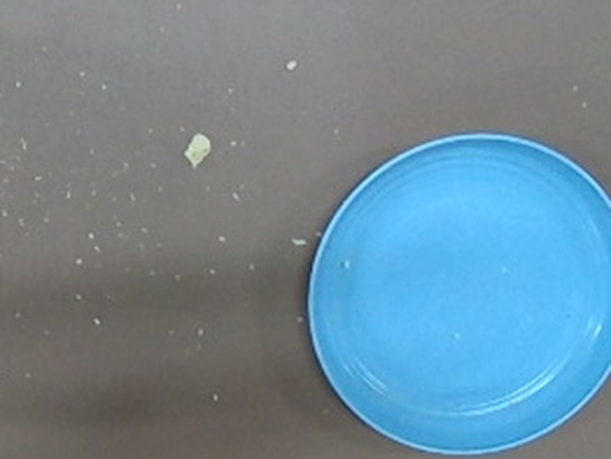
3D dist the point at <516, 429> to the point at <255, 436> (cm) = 16.4
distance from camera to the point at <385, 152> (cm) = 56.0
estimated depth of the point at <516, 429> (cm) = 58.1
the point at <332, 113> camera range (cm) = 55.3
